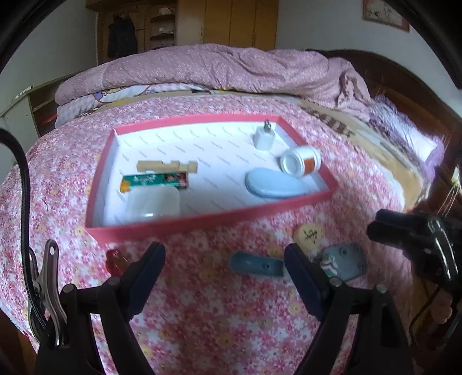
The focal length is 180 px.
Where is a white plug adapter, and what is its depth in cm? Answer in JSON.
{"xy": [264, 138], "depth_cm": 24.2}
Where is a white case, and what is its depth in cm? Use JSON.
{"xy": [152, 203], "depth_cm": 15.9}
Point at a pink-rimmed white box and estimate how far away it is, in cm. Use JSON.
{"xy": [184, 227], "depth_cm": 15.5}
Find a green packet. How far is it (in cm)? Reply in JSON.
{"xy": [154, 180], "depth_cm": 18.5}
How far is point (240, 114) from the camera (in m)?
0.27
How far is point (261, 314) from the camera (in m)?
0.12
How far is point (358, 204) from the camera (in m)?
0.21
